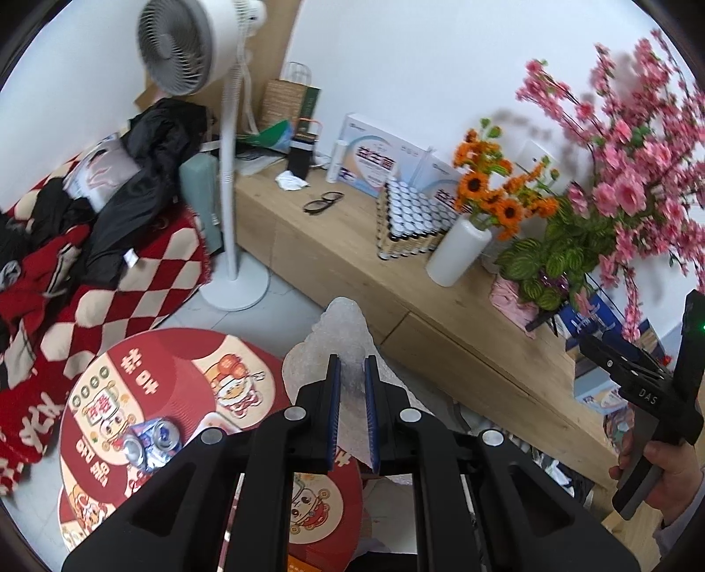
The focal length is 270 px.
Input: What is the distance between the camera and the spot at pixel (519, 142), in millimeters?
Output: 585 mm
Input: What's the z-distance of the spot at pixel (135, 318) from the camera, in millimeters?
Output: 676 mm
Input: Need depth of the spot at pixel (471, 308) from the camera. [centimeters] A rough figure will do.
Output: 70 cm
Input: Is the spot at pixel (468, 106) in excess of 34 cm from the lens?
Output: Yes
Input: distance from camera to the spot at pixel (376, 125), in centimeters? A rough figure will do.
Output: 70 cm
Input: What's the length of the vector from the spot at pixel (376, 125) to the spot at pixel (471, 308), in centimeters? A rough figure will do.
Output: 60 cm
